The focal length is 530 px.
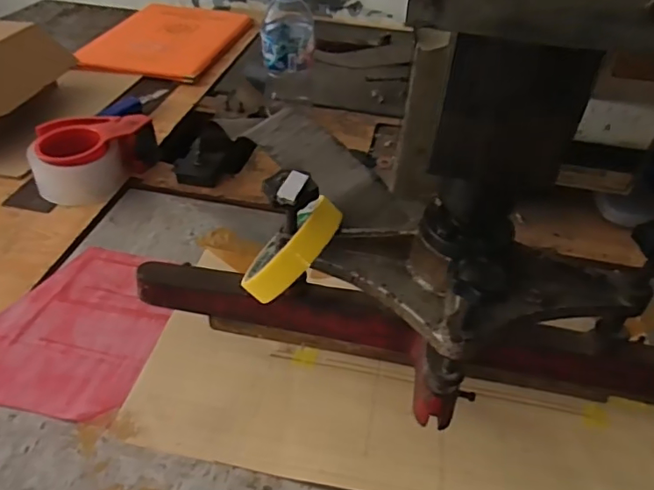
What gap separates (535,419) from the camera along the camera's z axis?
1.451 feet

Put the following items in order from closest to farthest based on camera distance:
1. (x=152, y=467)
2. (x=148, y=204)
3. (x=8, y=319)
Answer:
(x=152, y=467)
(x=8, y=319)
(x=148, y=204)

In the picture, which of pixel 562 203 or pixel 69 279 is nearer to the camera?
pixel 69 279

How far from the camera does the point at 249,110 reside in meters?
0.786

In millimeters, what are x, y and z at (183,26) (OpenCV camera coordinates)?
(-298, -453, 1082)

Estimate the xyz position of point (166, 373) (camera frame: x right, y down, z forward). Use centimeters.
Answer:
(-13.9, 11.1, 45.8)

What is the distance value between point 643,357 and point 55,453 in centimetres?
44.3

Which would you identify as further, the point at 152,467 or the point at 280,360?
the point at 280,360

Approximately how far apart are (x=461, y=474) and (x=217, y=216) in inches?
15.23

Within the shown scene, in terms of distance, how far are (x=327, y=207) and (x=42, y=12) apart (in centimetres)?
121.9

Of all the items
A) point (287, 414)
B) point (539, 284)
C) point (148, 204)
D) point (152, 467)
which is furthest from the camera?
point (148, 204)

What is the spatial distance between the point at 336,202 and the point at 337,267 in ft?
0.273

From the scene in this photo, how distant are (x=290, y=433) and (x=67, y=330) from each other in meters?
0.230

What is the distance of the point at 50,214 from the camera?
623 millimetres

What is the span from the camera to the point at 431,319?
33.7cm

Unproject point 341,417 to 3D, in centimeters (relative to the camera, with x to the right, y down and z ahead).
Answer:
(1.2, 14.1, 43.5)

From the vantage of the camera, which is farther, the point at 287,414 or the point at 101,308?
the point at 101,308

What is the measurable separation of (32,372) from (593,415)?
47.6cm

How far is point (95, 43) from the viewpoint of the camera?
997mm

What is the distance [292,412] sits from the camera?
435 mm

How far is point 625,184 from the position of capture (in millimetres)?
583

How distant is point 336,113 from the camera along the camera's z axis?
85.6cm

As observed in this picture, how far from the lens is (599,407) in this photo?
0.456 meters
